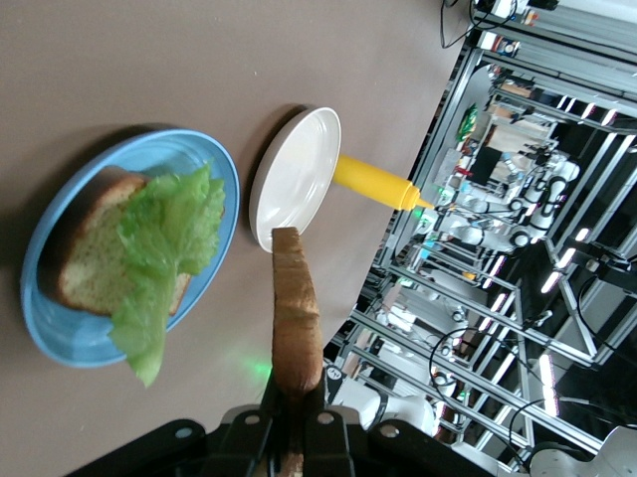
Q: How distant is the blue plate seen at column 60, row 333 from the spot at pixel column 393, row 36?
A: That's roughly 64.7 centimetres.
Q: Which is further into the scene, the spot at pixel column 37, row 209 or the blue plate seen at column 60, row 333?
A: My answer is the blue plate seen at column 60, row 333.
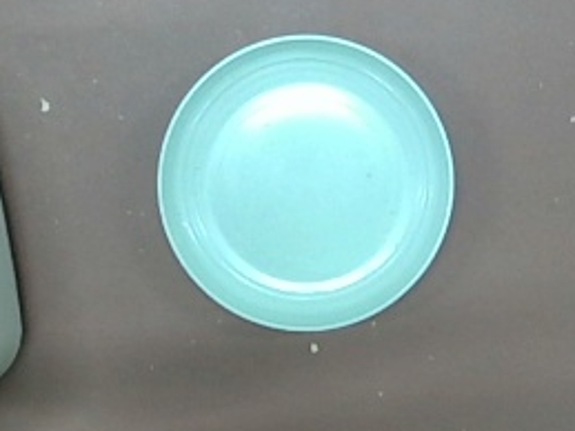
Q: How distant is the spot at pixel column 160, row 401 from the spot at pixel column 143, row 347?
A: That's roughly 4.1 centimetres.
